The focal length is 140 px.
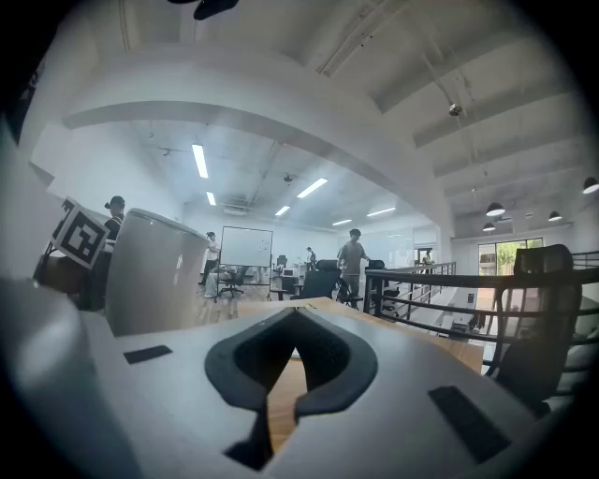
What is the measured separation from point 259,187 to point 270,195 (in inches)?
40.62

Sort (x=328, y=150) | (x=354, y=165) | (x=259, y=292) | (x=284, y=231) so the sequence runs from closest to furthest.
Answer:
(x=328, y=150), (x=354, y=165), (x=259, y=292), (x=284, y=231)

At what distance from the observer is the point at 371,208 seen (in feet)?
20.230

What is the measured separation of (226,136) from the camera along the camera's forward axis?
8.070ft

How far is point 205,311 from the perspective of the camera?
225.0 centimetres

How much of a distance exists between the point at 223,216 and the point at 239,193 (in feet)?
5.165

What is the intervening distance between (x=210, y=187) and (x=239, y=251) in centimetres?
316.7

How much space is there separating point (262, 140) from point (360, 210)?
558.3 cm

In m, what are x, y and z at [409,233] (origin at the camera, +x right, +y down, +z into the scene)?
(4.608, -0.195, 5.070)

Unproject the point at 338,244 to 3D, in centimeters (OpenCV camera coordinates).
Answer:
(218.0, 37.0, 777.7)

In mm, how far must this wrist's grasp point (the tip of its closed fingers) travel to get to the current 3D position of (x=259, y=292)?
4403

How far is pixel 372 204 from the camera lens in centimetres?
606.3

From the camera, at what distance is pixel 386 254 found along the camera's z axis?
5814 millimetres

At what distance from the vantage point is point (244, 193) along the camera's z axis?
16.960 ft

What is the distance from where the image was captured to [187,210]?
5.324 m

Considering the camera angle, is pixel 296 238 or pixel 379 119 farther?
pixel 296 238

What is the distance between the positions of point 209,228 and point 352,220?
692.5 cm

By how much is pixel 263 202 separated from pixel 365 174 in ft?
17.789

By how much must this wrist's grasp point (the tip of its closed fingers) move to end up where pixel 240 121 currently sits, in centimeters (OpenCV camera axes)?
(-48.5, -102.3, 81.9)

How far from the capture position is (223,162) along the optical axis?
131.04 inches

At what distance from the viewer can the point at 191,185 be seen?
4308mm

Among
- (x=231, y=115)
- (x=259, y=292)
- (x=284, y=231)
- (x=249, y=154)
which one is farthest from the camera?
(x=284, y=231)

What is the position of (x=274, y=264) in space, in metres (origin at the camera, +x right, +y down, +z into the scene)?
(-1.188, 1.260, 6.663)

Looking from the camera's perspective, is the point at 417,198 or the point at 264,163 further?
the point at 264,163

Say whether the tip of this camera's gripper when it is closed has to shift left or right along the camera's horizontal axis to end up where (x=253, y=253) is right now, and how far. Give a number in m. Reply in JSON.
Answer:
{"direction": "left", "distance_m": 1.117}

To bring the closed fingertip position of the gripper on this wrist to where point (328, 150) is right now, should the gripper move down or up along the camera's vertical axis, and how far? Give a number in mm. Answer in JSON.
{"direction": "up", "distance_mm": 933}
